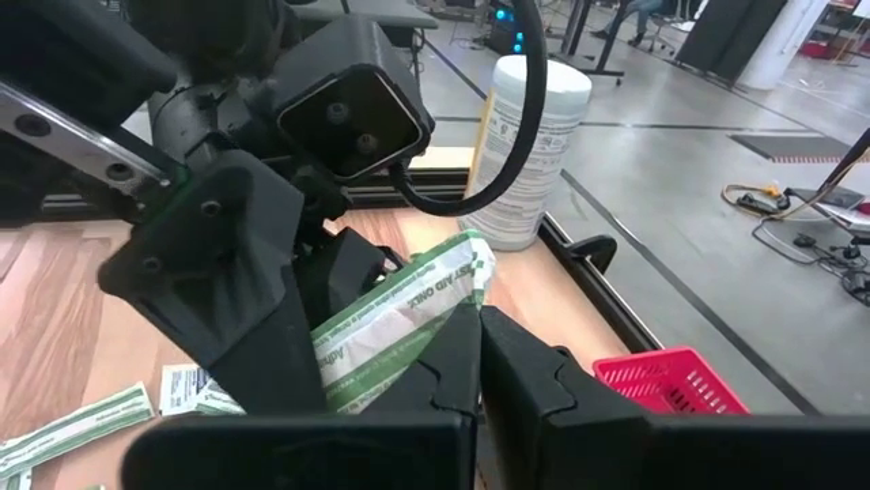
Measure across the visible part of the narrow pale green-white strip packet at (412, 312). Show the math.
Physical size ~ 5.2 cm
Edge pixels: (323, 380), (493, 253)
Size in pixels = sqrt((493 - 323)**2 + (380 - 253)**2) = 212 px
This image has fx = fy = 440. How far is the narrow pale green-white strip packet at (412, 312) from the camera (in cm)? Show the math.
Depth = focal length * physical size / size in pixels = 440 * 5.2 / 212 = 10.8 cm
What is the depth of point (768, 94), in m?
4.90
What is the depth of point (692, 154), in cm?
329.7
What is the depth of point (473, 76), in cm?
388.4
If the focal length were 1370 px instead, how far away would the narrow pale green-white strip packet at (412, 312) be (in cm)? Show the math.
Depth = focal length * physical size / size in pixels = 1370 * 5.2 / 212 = 33.6 cm
